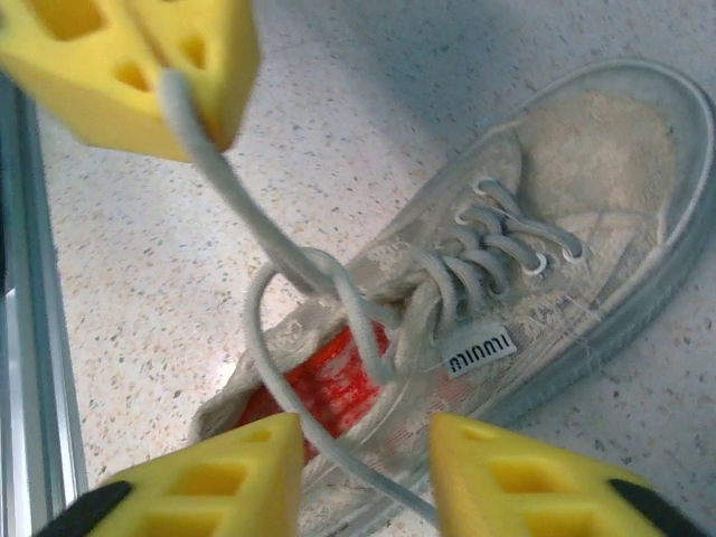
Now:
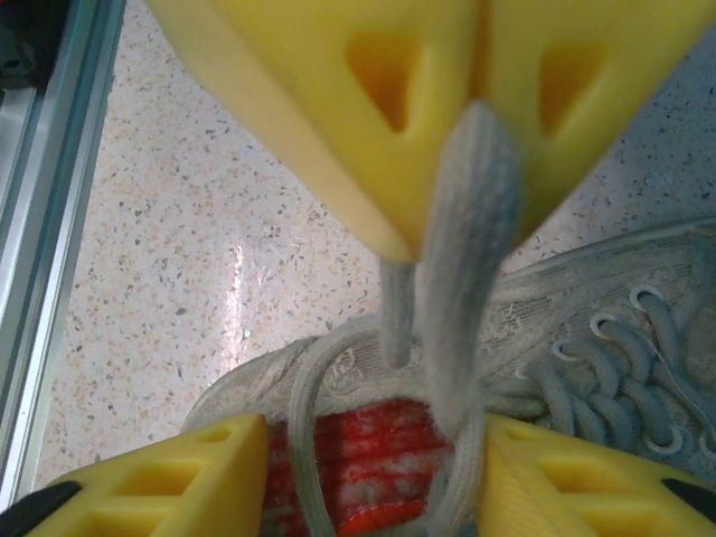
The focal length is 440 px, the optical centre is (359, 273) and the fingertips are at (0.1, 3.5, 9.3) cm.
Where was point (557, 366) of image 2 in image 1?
[435, 252]
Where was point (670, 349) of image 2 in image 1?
[511, 205]
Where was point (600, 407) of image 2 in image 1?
[469, 257]
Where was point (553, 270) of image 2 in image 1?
[416, 200]
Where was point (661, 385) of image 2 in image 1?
[516, 231]
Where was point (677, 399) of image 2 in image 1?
[532, 235]
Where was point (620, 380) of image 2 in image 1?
[480, 238]
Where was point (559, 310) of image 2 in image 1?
[431, 222]
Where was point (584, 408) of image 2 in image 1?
[458, 263]
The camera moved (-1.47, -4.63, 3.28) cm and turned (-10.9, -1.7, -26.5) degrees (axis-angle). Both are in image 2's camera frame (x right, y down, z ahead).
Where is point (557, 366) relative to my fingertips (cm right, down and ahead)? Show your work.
Match in image 1: (435, 252)
Lens distortion: small
Without the rotation = (435, 252) rotated by (10.9, 1.7, 26.5) degrees = (470, 210)
Shift in y = 210 - 366 = -156 px
Pixels from centre = 210 - 273 = -63 px
Depth = (focal length * move down - pixels from centre * move ahead) / shift = (440 * (-4.63) - (-63) * 3.28) / (-156) = (-2037.2 - (-206.64)) / (-156) = -1830.56 / (-156) = 11.7 cm
Right of the camera = (x - centre x) * depth / focal length = (557 - 359) * 11.7 / 440 = 5.3 cm
Down from the camera = (y - centre y) * depth / focal length = (366 - 273) * 11.7 / 440 = 2.5 cm
From the fingertips = (right, down, depth) - fingertips = (5.3, 2.5, 11.7) - (0.1, 3.5, 9.3) = (5.2, -1.0, 2.4) cm
Between the fingers? no
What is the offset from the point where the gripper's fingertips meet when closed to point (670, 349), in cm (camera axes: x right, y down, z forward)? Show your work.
Match in image 1: (511, 205)
Lens distortion: small
Without the rotation = (511, 205) rotated by (10.9, 1.7, 26.5) degrees = (565, 201)
Shift in y = 201 - 349 = -148 px
Pixels from centre = 201 - 273 = -72 px
Depth = (focal length * move down - pixels from centre * move ahead) / shift = (440 * (-4.63) - (-72) * 3.28) / (-148) = (-2037.2 - (-236.16)) / (-148) = -1801.04 / (-148) = 12.2 cm
Right of the camera ~ 8.8 cm
Down from the camera ~ 2.2 cm
From the fingertips = (right, down, depth) - fingertips = (8.8, 2.2, 12.2) - (0.1, 3.5, 9.3) = (8.7, -1.3, 2.9) cm
Between the fingers? no
